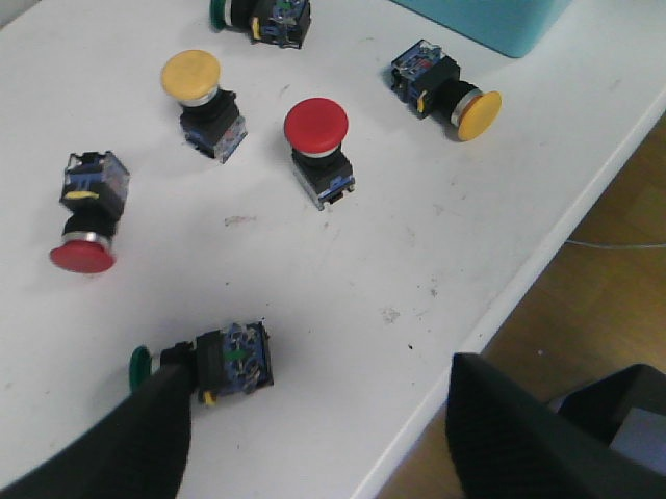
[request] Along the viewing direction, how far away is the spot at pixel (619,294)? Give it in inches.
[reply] 42.9
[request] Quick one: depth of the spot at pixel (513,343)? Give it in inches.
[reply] 41.7
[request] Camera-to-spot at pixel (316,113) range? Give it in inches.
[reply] 11.7
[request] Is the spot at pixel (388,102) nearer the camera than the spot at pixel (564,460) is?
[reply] no
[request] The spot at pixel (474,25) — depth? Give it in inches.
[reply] 15.2
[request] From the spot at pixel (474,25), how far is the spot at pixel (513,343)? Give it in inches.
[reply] 32.4
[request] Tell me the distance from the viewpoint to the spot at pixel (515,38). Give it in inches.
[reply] 14.6
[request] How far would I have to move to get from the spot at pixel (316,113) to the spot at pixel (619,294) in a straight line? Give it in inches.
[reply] 40.4
